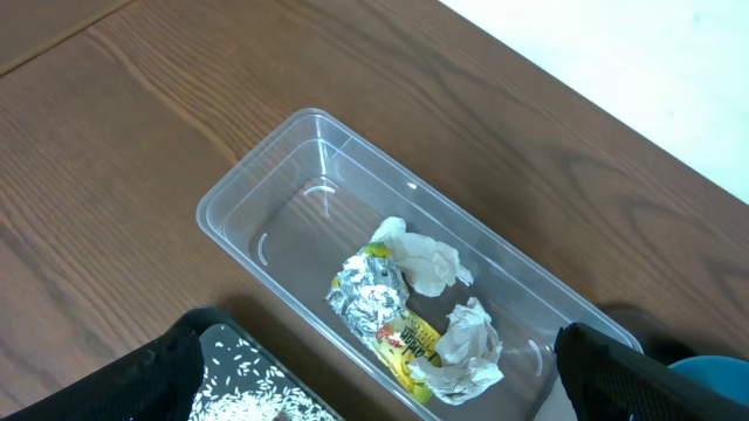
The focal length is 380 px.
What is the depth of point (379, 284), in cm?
31.2
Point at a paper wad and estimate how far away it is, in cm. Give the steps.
Location: (469, 345)
Edge pixels: (437, 395), (490, 327)
Span in pixels = √((490 - 437)² + (395 - 327)²) = 86 px
Actual span ≈ 7.4 cm
Distance = focal length × actual span / span in pixels = 380 × 7.4 / 86 = 32.7 cm
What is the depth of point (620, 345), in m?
0.077
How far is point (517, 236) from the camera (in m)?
0.394
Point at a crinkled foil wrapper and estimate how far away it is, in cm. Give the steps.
Location: (368, 297)
Edge pixels: (339, 315), (396, 268)
Span in pixels = √((396 - 339)² + (315 - 268)²) = 74 px
Actual span ≈ 6.5 cm
Distance = focal length × actual span / span in pixels = 380 × 6.5 / 74 = 33.4 cm
